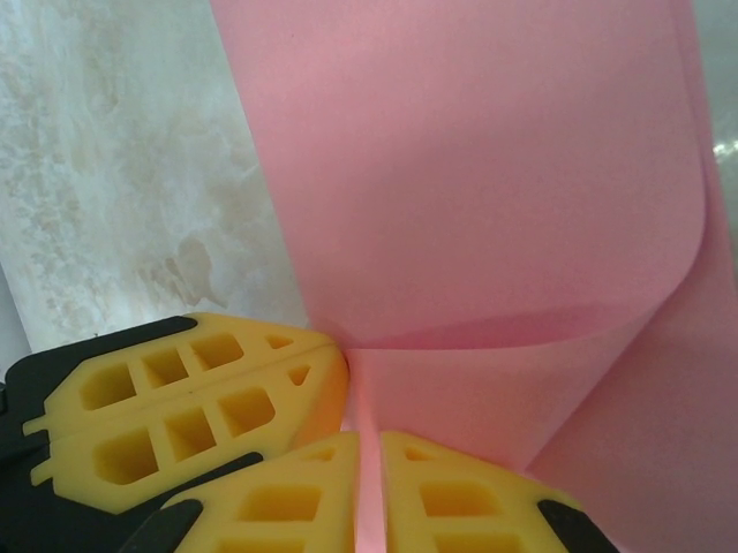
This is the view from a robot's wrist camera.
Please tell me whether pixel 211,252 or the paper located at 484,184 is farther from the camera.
Pixel 211,252.
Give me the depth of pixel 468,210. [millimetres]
83mm or so.
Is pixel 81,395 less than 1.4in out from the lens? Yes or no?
no
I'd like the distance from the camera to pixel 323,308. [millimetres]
Pixel 323,308 sits about 121mm away.
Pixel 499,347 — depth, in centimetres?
Roughly 8.6cm from the viewpoint.
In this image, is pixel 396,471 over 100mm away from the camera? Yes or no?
no
